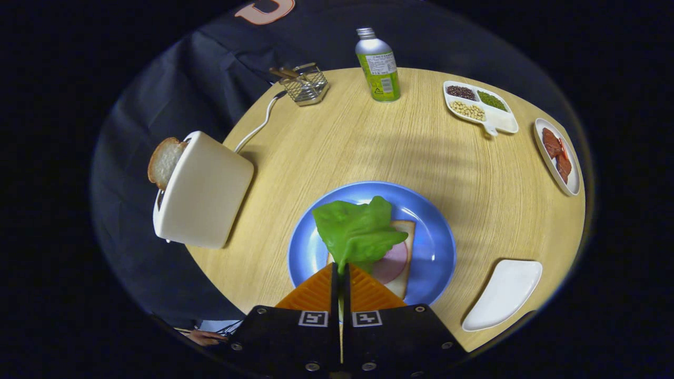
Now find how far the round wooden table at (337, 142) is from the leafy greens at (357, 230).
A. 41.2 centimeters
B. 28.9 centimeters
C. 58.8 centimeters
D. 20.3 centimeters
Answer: D
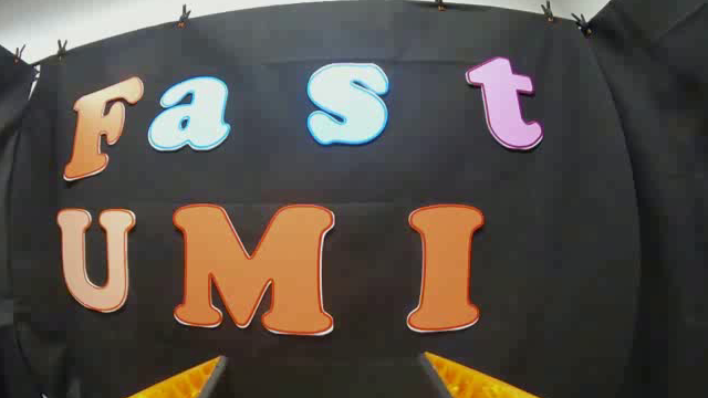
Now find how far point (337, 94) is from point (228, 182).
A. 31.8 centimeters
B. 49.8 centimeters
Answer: A
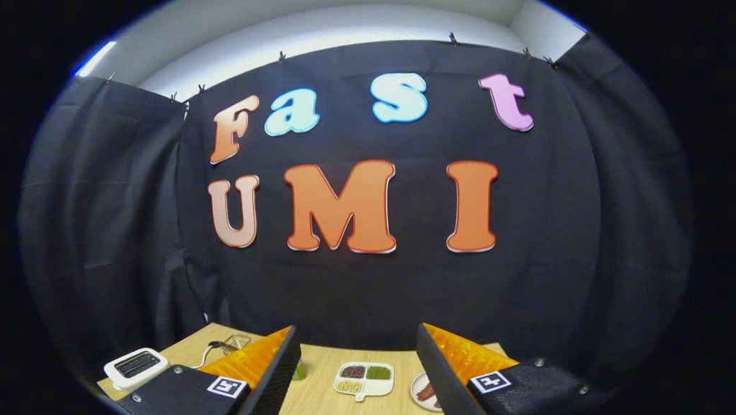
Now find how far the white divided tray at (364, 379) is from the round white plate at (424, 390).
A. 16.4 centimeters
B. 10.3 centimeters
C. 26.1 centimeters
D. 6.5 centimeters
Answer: A
